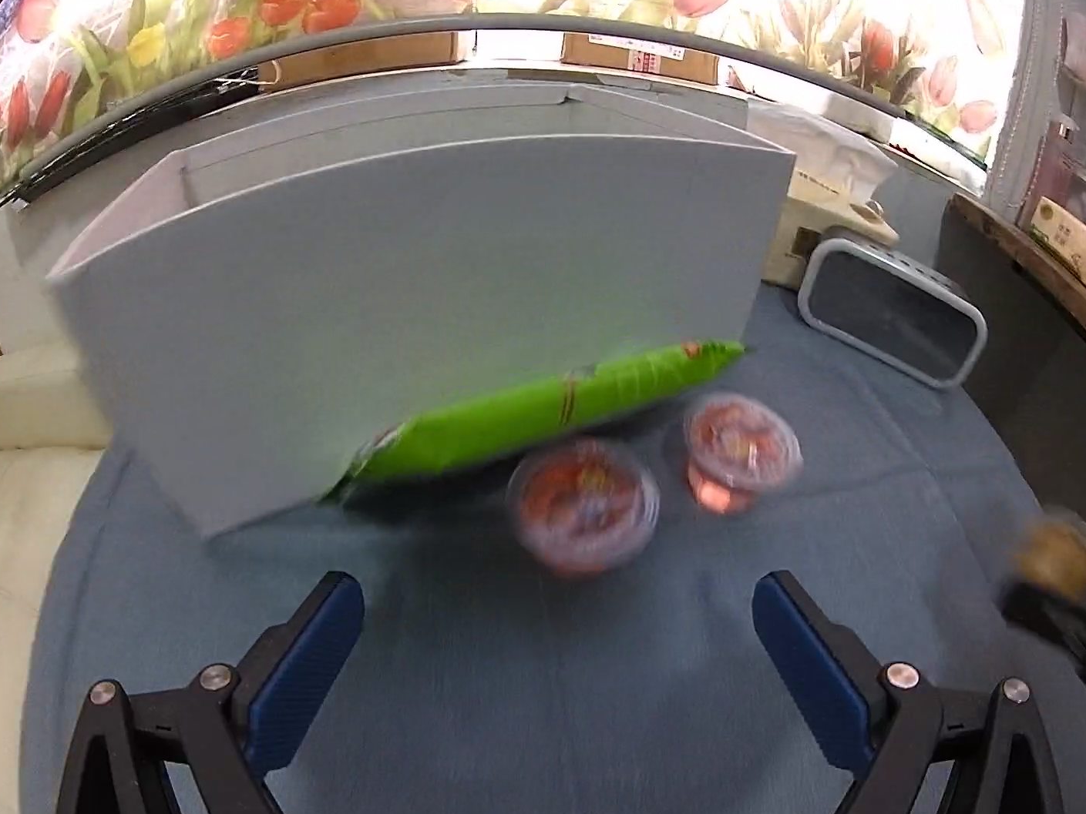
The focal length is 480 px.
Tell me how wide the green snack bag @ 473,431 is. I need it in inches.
0.6 inches
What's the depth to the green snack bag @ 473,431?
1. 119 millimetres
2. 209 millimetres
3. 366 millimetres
1.
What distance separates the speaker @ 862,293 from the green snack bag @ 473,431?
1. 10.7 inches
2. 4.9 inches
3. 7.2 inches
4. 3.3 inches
1.
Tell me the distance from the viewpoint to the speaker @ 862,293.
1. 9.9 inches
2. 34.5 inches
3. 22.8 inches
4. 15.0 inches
1.
